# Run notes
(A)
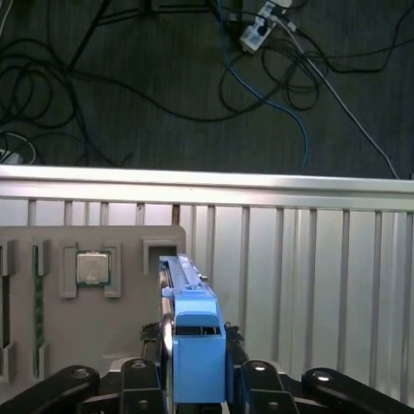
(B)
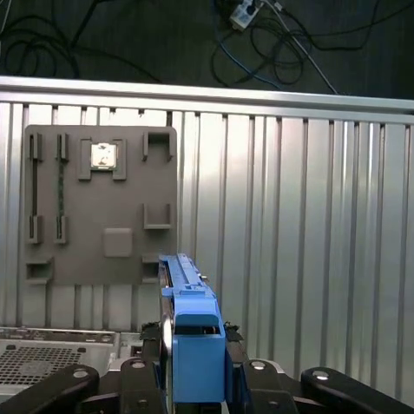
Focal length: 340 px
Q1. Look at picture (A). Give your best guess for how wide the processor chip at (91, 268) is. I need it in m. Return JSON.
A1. {"estimate_m": 0.035}

